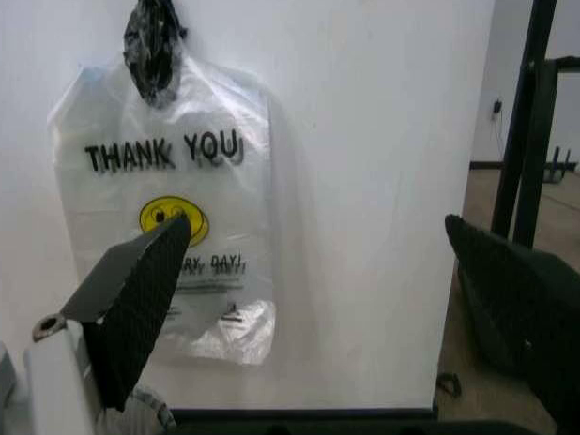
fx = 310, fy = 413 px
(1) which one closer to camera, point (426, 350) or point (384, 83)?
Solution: point (384, 83)
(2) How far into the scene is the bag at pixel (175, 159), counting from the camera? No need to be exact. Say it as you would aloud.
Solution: forty-six centimetres
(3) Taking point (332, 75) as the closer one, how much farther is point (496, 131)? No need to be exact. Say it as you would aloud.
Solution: one hundred ninety-five centimetres
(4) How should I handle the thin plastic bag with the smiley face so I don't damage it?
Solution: Pinch it gently and avoid tugging hard, since thin plastic can stretch or tear.
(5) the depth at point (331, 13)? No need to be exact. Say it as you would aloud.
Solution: forty-five centimetres
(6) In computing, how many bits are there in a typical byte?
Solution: Eight bits
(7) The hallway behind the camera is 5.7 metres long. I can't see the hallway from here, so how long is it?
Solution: The hallway is 5.7 metres long.
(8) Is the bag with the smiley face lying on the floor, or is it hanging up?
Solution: Hanging up
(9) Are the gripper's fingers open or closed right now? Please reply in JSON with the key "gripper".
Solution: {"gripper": "open"}
